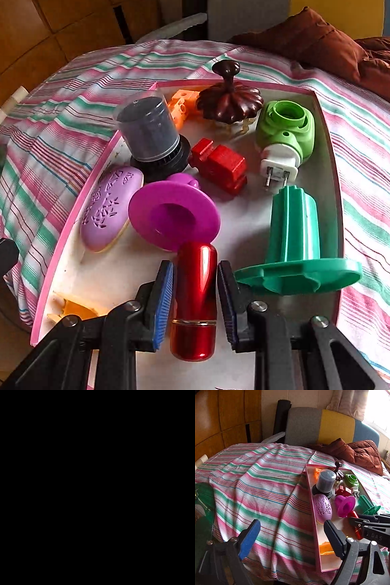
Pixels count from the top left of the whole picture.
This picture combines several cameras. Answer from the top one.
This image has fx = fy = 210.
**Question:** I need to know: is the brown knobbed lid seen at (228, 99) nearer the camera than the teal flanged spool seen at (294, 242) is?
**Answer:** No.

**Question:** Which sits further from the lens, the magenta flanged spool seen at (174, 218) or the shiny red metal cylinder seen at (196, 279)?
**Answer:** The magenta flanged spool.

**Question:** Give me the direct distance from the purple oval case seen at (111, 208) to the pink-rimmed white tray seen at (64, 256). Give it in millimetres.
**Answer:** 57 mm.

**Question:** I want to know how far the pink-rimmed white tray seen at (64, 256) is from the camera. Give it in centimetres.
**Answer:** 13.3 cm.

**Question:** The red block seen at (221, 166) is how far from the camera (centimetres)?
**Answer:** 13.7 cm.

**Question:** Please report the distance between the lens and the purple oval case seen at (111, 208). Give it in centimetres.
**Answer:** 13.9 cm.

